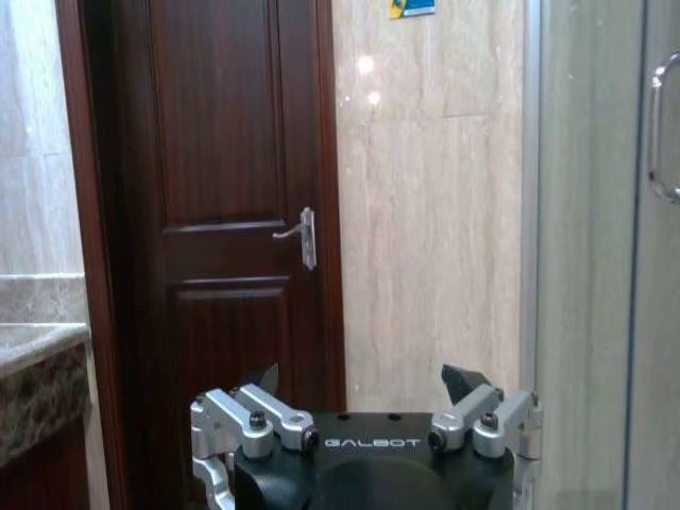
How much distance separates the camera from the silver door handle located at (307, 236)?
Estimated at 113.1 cm.
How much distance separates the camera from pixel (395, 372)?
Estimated at 105.0 cm.
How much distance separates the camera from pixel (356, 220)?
Estimated at 101.6 cm.
